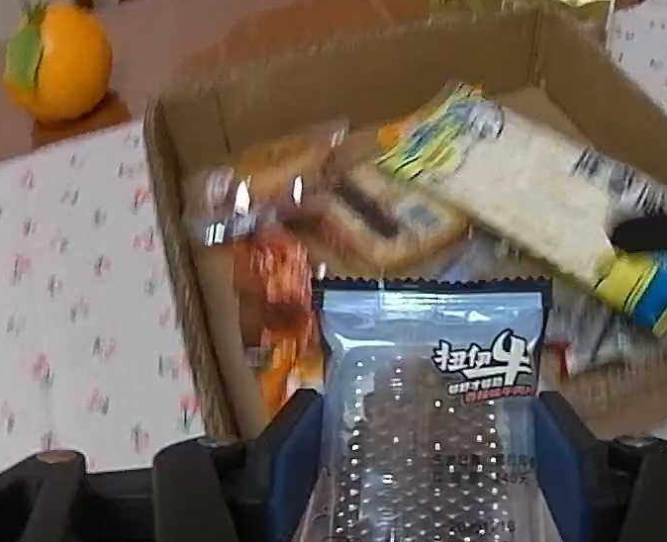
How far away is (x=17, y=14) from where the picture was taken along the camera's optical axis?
120.1 cm

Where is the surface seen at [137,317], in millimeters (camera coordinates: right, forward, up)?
(-107, 389, -26)

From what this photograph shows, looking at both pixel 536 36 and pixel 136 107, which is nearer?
pixel 536 36

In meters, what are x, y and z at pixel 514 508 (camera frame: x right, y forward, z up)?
(0.034, 0.133, -0.046)

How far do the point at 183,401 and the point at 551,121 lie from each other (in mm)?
281

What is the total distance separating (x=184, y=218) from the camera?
1.331ft

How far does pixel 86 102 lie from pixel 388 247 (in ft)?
0.872

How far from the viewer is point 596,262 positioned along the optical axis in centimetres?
31.7

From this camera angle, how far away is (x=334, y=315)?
0.167 metres

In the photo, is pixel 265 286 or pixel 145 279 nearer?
pixel 265 286

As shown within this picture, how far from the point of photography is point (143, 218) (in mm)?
436

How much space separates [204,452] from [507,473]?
6.3 centimetres

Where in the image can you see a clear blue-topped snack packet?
[429,409]

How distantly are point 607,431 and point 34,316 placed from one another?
1.000 feet

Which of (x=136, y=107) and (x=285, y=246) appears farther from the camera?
(x=136, y=107)

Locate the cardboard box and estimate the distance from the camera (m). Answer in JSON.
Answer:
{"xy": [202, 340], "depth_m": 0.297}

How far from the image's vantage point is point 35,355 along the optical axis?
378 mm

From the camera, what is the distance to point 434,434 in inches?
5.71

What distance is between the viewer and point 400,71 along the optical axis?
1.424ft
